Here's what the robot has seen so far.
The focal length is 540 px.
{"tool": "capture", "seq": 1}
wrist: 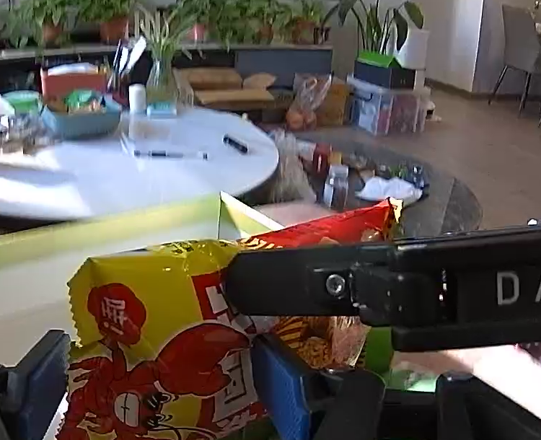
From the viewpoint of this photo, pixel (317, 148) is 126.1 centimetres away.
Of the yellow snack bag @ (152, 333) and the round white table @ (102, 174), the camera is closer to the yellow snack bag.
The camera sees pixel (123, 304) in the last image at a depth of 13.2 centimetres.
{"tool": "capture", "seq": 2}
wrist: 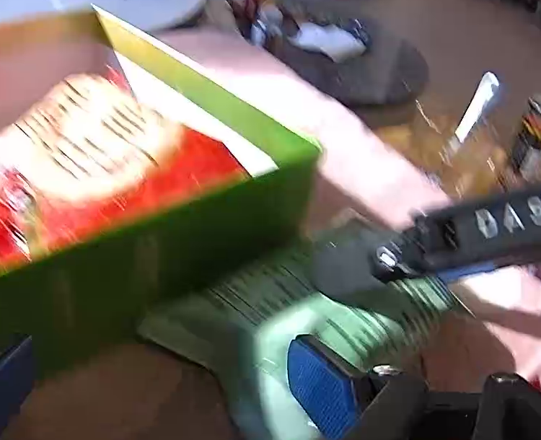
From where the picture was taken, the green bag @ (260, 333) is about 18.9 centimetres away.
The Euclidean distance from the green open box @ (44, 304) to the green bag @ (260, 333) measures 7.6 centimetres.
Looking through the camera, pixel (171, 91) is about 30.1 centimetres away.
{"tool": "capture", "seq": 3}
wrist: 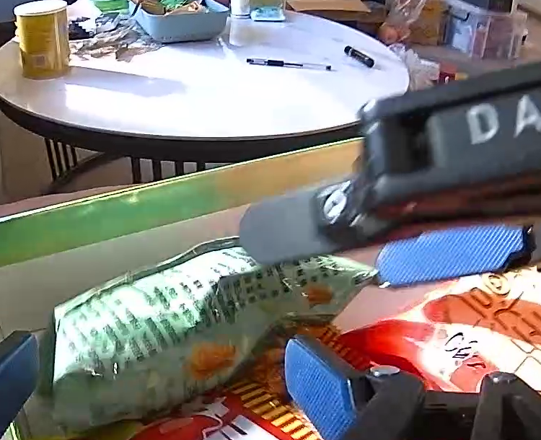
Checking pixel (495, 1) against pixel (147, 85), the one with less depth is pixel (147, 85).
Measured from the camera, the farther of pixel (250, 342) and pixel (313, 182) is pixel (313, 182).
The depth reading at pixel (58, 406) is 15.5 centimetres.
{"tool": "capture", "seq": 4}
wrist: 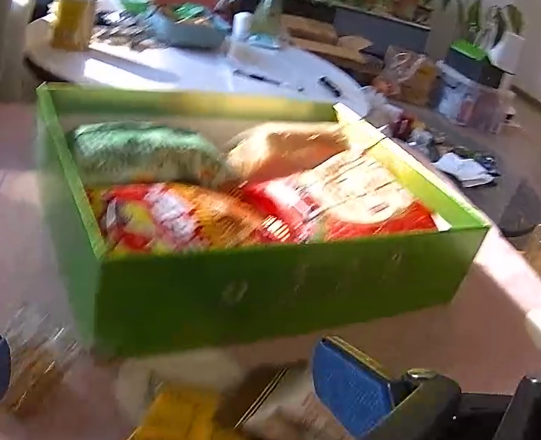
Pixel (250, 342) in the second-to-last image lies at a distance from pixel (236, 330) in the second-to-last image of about 0.8 centimetres.
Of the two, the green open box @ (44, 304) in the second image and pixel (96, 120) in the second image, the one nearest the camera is the green open box @ (44, 304) in the second image.
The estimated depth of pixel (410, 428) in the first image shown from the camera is 9.5 centimetres.
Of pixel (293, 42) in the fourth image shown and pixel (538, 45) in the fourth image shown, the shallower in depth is pixel (293, 42) in the fourth image shown.
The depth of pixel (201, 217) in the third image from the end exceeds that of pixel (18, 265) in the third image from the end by 4.8 centimetres.
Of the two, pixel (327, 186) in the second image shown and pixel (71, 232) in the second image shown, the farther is pixel (327, 186) in the second image shown.
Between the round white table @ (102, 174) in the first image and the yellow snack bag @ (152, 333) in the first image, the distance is 83.7 centimetres.
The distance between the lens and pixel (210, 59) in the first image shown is 263.0 centimetres.
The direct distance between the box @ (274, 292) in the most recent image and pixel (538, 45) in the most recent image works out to 448.8 centimetres.
